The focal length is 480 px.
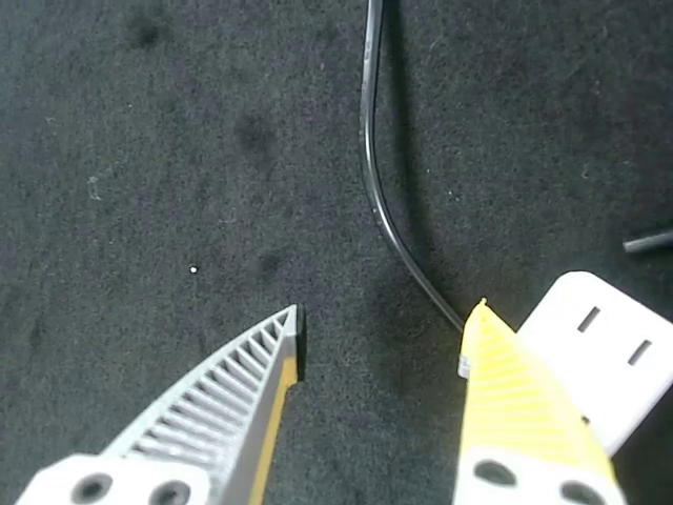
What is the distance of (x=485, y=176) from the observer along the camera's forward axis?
0.140m

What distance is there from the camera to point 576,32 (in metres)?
0.136

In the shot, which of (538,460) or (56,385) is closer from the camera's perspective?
(538,460)

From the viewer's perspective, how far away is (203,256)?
167mm

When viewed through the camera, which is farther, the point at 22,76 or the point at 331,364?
the point at 22,76

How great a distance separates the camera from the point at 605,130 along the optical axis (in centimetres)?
13.2

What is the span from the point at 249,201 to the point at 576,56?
0.108 metres

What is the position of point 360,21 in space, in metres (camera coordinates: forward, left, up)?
(0.157, -0.012, 0.073)

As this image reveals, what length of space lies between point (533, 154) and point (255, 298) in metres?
0.096

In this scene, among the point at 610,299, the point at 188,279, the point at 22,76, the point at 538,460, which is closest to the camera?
the point at 538,460

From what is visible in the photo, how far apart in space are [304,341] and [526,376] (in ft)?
0.169

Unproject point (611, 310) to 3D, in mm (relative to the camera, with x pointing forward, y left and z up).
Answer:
(106, -63, -14)

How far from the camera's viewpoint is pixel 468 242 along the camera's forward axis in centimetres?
14.0

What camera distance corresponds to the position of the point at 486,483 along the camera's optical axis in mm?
72

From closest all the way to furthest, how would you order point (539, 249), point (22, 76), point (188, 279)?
point (539, 249)
point (188, 279)
point (22, 76)

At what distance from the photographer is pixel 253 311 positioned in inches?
6.26

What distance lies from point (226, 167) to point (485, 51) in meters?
0.091

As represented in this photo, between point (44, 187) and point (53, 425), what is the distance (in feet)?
0.303

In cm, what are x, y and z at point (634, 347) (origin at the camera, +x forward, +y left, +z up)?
(10.7, -6.9, -2.3)

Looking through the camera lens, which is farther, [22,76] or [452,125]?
[22,76]

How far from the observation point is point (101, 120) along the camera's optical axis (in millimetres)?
188

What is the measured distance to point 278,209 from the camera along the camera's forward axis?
160 millimetres

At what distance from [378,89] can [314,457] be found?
117 millimetres
